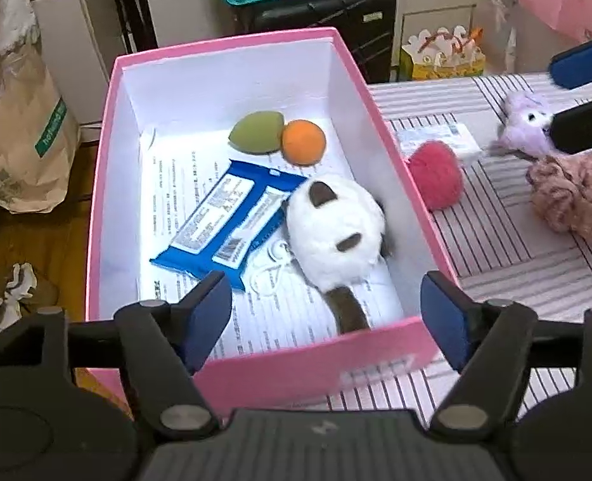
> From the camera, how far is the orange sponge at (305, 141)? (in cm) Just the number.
41.3
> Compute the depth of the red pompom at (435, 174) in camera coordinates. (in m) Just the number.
0.380
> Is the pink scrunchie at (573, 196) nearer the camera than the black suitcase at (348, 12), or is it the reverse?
pink scrunchie
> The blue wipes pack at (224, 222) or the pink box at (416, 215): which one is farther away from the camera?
blue wipes pack
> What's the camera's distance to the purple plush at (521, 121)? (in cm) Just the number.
41.7
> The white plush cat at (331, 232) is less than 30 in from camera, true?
yes
